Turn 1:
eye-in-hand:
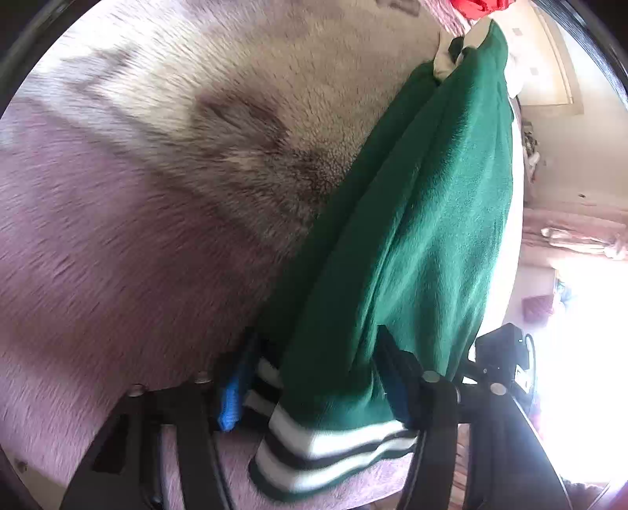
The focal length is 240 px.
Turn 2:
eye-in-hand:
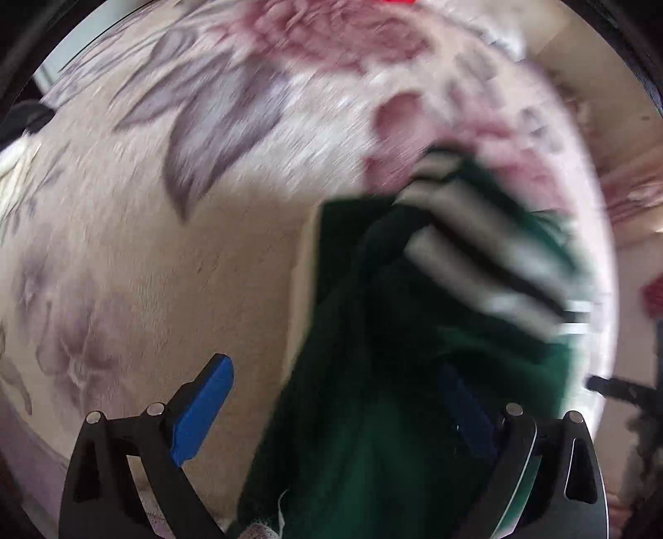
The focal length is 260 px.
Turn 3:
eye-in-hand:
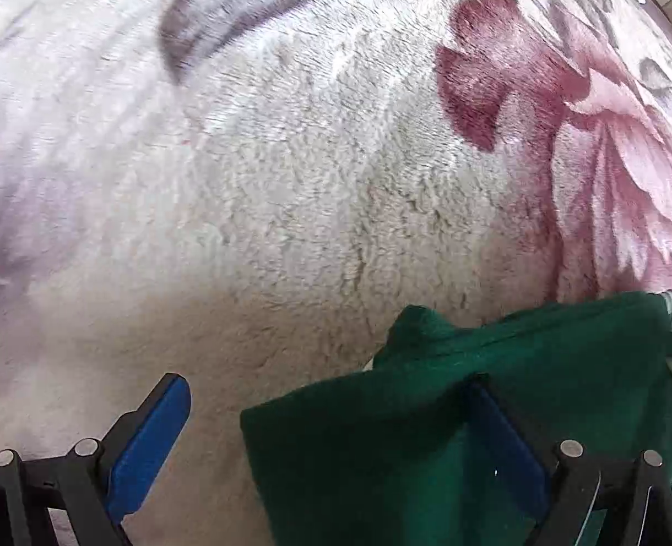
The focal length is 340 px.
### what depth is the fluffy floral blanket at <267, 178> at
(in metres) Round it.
Roughly 0.15 metres.

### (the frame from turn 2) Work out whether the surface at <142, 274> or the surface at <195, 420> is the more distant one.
I'd go with the surface at <142, 274>.

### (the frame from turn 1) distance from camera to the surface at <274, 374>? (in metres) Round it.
That's 0.11 metres.

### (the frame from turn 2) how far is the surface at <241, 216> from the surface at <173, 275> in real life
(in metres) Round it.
It's about 0.07 metres.

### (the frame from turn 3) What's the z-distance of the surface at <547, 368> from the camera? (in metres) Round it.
Estimated at 0.14 metres.

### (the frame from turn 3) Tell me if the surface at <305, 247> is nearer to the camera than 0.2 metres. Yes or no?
Yes

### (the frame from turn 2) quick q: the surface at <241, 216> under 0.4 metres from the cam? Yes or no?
Yes

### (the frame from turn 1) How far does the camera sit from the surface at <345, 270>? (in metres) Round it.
The surface at <345, 270> sits about 0.10 metres away.

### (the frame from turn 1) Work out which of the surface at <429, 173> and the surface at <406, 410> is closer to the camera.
Closer: the surface at <406, 410>

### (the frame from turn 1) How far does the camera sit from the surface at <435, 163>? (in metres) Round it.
It's about 0.11 metres away.

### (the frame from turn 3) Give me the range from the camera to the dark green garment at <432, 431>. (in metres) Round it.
Roughly 0.13 metres from the viewpoint.

